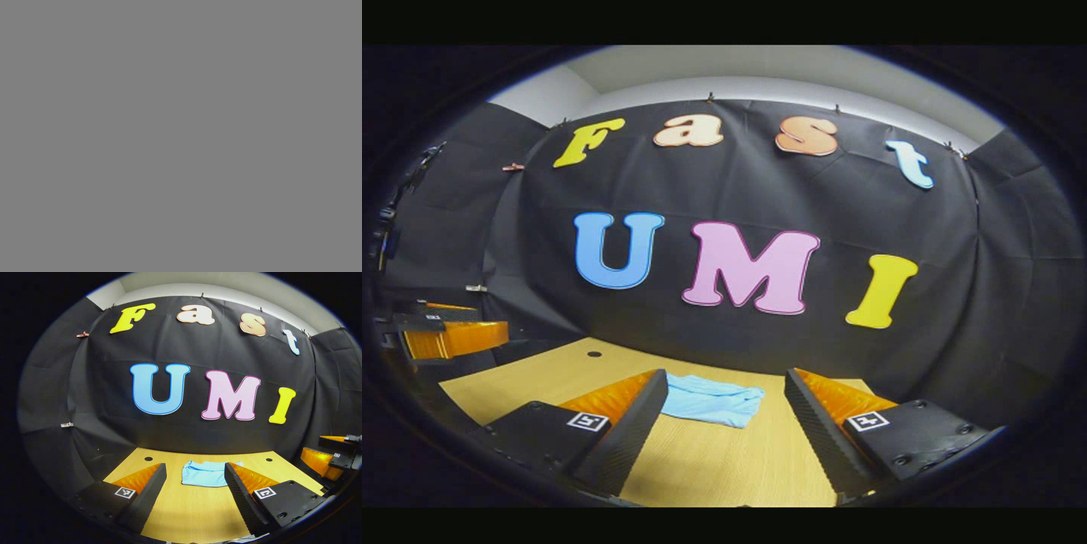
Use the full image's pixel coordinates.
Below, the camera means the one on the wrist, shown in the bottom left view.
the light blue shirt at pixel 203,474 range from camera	0.544m
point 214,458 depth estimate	0.723m
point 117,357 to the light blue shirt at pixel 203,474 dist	0.890m
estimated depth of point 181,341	0.580m
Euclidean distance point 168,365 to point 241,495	0.638m
